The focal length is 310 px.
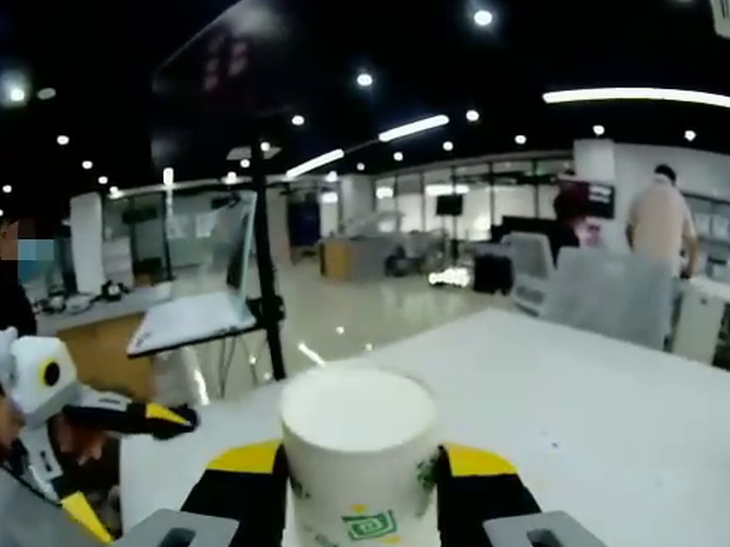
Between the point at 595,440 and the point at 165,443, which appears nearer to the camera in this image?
the point at 595,440

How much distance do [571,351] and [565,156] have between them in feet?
16.84

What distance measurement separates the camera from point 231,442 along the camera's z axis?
422mm

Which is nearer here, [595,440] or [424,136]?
[595,440]

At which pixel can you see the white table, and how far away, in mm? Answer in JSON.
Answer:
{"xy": [610, 406], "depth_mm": 430}

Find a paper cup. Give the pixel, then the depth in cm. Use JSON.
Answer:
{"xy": [359, 458], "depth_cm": 7.5}

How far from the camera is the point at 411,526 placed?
3.29 inches

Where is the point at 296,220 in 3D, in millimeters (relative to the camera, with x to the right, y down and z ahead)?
(-1310, -1036, 5952)

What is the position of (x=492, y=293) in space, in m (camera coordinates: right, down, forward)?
(1.805, 0.254, 4.194)

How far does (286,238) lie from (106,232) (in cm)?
387.2

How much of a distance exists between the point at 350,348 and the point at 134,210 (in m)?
5.38

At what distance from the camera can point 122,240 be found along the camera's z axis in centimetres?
495.4

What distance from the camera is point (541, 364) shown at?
0.64 meters

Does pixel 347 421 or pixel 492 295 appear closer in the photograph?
pixel 347 421

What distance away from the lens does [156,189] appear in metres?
5.22

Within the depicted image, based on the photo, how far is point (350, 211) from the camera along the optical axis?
5.88 meters

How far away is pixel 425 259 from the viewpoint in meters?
5.64

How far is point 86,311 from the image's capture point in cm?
133.8

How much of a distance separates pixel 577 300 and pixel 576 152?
4466mm
